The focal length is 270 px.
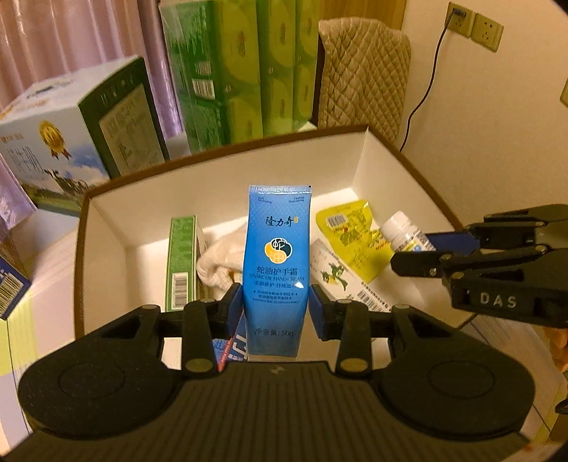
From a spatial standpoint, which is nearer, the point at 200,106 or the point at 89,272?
the point at 89,272

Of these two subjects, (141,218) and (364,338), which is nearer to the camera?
(364,338)

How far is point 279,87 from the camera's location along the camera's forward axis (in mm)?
354

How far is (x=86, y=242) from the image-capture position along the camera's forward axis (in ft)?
0.681

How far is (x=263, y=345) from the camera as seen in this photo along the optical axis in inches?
5.56

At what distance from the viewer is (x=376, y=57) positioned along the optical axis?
0.532 metres

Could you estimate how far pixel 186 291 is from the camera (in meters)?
0.228

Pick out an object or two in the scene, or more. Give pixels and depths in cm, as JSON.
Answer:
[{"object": "blue plastic hand-cream tube", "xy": [276, 256], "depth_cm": 13.9}, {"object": "white-lined brown cardboard box", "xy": [227, 178], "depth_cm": 28.1}]

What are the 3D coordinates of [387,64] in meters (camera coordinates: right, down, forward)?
(0.284, -0.438, 0.564)

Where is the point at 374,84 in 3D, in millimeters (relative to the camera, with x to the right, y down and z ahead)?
(245, -380, 587)

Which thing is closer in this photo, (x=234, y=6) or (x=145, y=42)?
(x=234, y=6)

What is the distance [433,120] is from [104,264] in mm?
852

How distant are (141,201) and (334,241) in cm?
22.6

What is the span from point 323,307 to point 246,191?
0.220 m

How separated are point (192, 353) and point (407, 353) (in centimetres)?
5.9

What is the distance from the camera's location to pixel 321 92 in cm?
51.0

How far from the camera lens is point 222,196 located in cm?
29.8

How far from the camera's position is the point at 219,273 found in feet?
0.750
